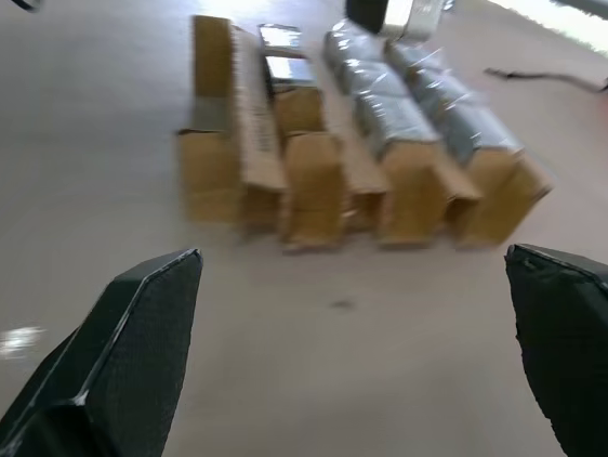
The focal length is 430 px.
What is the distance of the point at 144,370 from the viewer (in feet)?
0.228

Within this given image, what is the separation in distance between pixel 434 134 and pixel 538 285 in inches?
5.14

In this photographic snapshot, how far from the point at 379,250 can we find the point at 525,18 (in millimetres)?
659

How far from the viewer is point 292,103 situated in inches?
8.74

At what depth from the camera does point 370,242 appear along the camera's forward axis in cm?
21.2

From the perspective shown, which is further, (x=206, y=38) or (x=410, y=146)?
(x=206, y=38)

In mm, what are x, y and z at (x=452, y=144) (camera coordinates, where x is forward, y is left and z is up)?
(227, -80, 45)

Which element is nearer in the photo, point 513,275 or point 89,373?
point 89,373

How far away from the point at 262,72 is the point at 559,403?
0.231m

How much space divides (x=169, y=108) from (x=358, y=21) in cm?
14.8

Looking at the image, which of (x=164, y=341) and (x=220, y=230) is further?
(x=220, y=230)

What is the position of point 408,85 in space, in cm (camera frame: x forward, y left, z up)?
(27.5, -6.8, 9.3)

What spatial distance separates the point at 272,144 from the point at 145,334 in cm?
13.6

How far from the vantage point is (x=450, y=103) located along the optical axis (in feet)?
0.774

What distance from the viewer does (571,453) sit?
7.3 centimetres

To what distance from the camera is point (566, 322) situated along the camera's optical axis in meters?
0.074

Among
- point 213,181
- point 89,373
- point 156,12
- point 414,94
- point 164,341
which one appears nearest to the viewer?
point 89,373

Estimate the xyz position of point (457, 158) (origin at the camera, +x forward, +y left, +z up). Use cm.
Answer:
(22.1, -8.0, 3.6)

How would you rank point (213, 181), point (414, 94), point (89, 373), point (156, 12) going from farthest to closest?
point (156, 12) > point (414, 94) > point (213, 181) > point (89, 373)

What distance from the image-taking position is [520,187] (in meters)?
0.210

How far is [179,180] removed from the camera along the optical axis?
22.2cm

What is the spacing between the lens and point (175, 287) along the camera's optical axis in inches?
3.40

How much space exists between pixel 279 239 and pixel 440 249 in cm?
8.3
